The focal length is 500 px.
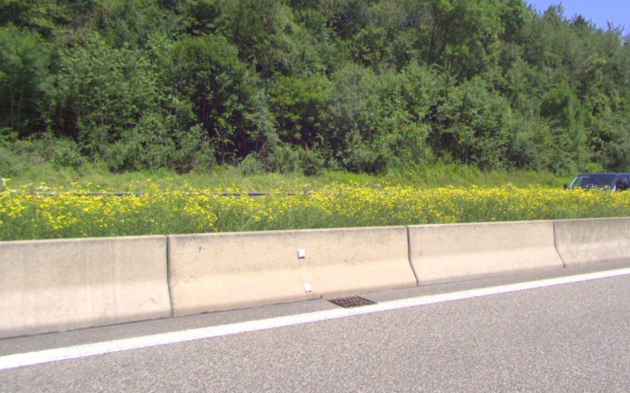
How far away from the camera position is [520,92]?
67.3 m

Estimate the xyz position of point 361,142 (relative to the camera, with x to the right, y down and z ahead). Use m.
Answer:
(3.57, -4.06, 38.82)

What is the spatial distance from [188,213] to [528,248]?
605 centimetres

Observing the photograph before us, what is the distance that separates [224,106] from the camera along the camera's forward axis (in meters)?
36.3

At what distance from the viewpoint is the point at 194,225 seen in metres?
5.84

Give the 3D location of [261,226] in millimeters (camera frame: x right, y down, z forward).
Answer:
(-670, 359, 6202)

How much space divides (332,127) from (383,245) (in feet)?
106

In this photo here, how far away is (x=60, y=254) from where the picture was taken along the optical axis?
4.89 metres

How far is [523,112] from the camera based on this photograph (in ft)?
191

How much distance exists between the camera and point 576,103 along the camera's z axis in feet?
191

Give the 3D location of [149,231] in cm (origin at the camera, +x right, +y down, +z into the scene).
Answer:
(-184, 37, 551)

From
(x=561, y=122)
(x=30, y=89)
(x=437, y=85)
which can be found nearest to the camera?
(x=30, y=89)

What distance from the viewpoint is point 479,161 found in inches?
1963

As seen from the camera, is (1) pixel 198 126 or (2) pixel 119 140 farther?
(1) pixel 198 126

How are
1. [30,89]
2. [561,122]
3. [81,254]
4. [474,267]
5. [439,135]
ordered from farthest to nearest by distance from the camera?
1. [561,122]
2. [439,135]
3. [30,89]
4. [474,267]
5. [81,254]

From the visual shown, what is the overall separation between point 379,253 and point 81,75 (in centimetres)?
2971

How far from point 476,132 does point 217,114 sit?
2280 centimetres

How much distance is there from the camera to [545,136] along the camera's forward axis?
170 ft

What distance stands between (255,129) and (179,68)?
677 cm

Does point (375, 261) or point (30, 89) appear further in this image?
point (30, 89)

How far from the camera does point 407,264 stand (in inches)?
284

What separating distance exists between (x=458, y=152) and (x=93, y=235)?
165 ft

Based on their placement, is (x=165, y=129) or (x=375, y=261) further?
(x=165, y=129)
